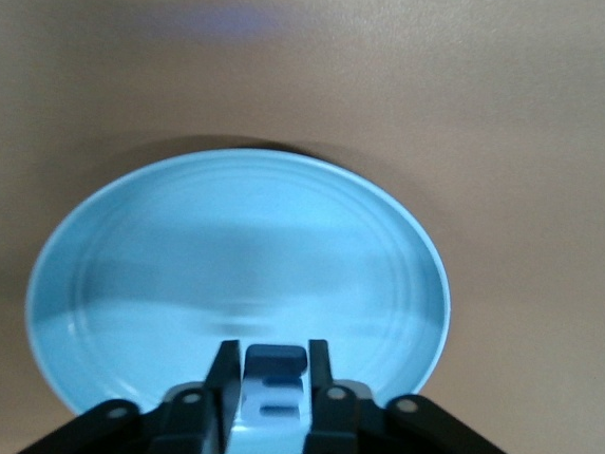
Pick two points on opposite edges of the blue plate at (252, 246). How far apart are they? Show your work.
True span ≈ 17.8 cm
Opposite edges: (30, 284), (445, 272)
Apparent span = √((445 - 30)² + (284 - 272)²) = 415 px
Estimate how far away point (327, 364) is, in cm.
13.8
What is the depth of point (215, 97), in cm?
16.8
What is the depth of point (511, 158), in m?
0.191
